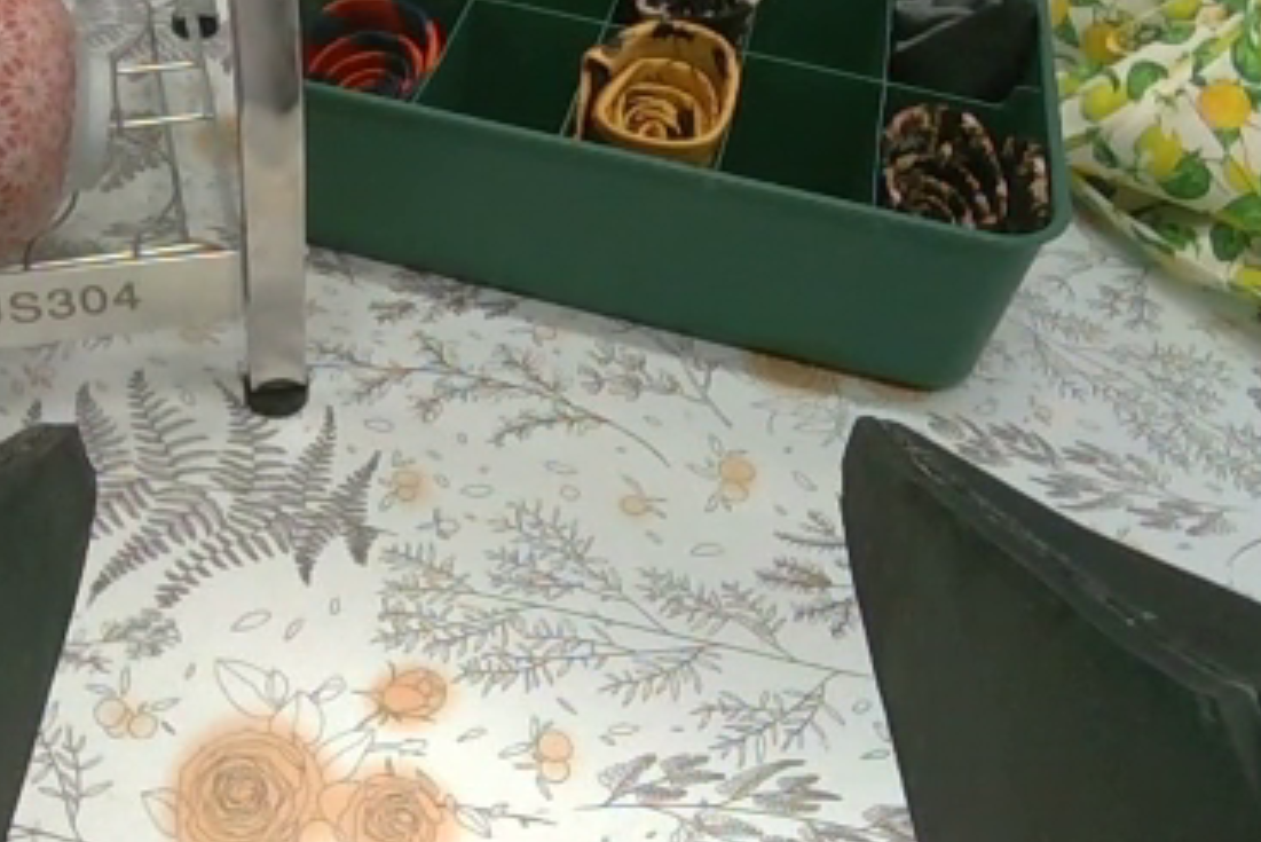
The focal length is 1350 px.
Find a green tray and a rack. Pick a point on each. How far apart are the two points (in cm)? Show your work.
Green tray: at (767, 249), depth ≈ 48.7 cm
Rack: at (173, 194), depth ≈ 52.8 cm
Offset across the image ≈ 22.4 cm
Depth offset = 52.8 − 48.7 = 4.1 cm
Total distance = √(offset across the image² + depth offset²) = √(22.4² + 4.1²) = 22.8 cm
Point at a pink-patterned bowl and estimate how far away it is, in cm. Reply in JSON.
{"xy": [5, 108], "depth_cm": 41.7}
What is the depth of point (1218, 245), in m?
0.585
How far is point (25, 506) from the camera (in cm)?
12.8
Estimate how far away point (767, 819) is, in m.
0.381
